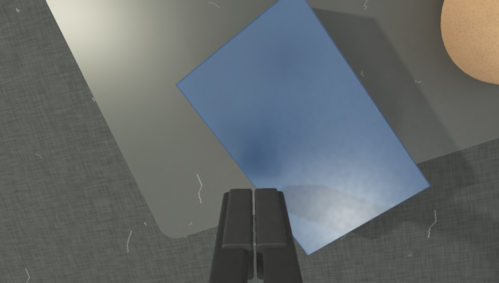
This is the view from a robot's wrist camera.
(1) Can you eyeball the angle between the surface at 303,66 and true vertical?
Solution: 90°.
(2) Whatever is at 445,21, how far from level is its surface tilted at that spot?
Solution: 88°.
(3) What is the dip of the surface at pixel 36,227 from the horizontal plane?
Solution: 0°.
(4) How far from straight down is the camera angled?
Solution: 16°.
